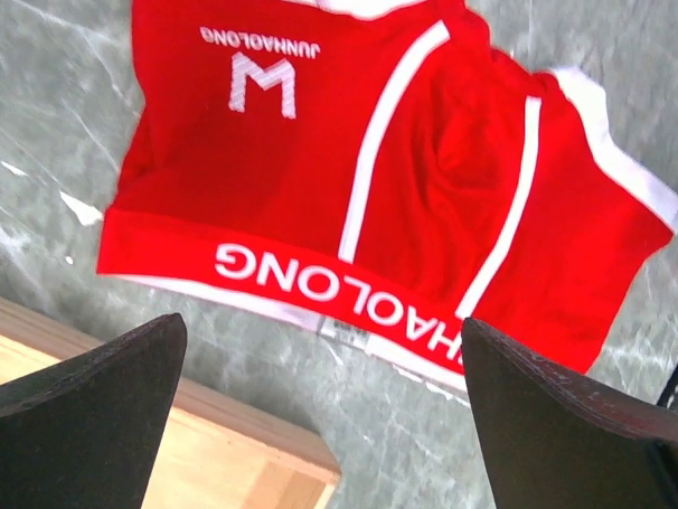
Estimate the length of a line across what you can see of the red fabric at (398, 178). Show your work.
Actual span: about 33.2 cm
Endpoints: (131, 143), (651, 212)
Apparent span = sqrt((651 - 131)^2 + (212 - 143)^2) = 525 px
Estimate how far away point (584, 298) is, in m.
0.338
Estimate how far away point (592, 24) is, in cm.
31.9
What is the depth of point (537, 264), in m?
0.321
